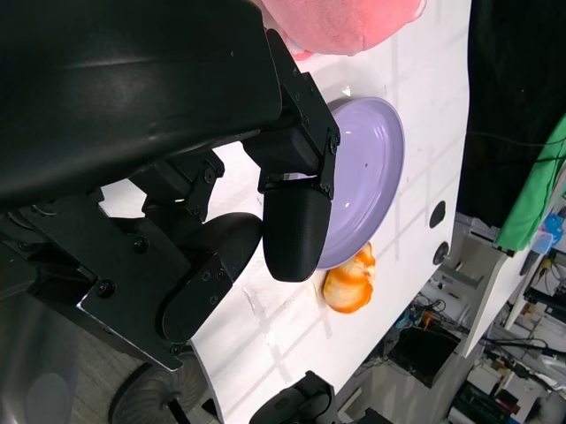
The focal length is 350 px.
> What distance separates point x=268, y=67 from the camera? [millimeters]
92 mm.
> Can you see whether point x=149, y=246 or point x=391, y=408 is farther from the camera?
Point x=391, y=408.
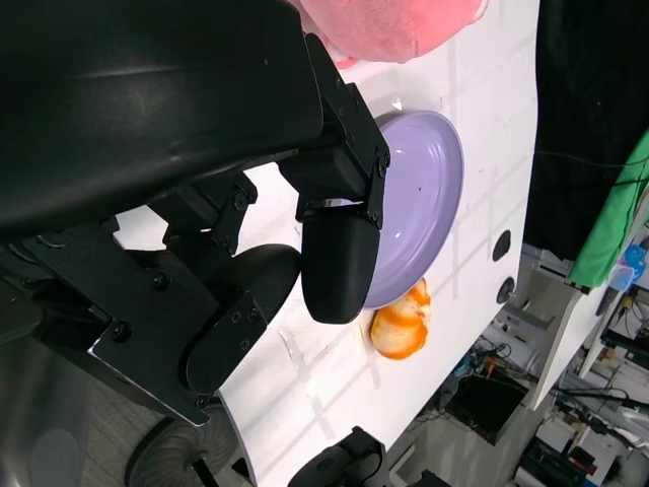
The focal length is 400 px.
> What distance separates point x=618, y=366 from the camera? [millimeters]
4631 mm.
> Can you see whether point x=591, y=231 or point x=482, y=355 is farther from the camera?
Point x=482, y=355.
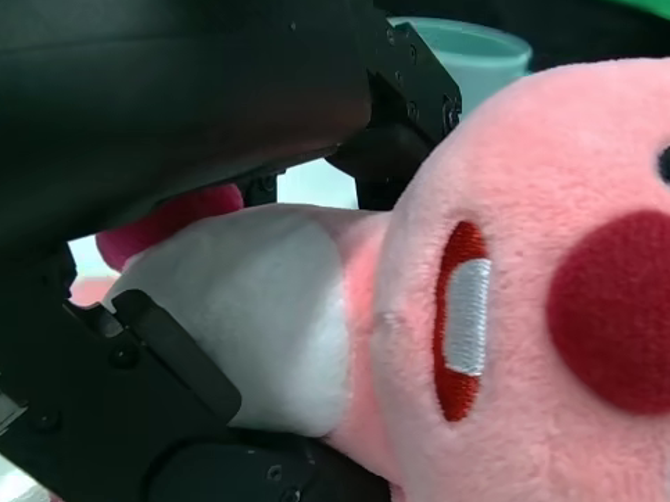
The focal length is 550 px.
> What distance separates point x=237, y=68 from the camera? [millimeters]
73 mm.
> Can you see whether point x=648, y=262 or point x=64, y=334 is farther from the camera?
Point x=64, y=334.
